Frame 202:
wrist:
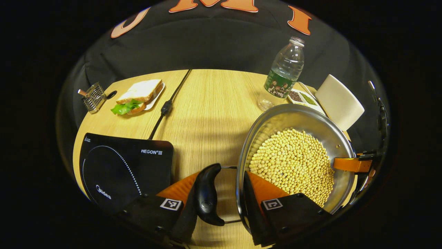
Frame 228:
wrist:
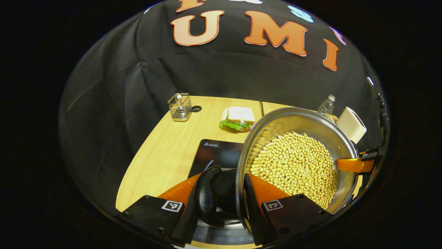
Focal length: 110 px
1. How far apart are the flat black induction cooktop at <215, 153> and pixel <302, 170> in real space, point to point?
~221mm.
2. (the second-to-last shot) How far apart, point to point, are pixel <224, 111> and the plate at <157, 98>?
~191mm.
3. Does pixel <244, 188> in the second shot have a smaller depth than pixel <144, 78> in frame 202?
Yes.
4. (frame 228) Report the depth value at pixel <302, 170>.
~145mm.
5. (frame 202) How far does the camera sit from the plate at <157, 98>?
~257mm.
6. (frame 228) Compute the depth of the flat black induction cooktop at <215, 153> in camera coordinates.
~289mm.
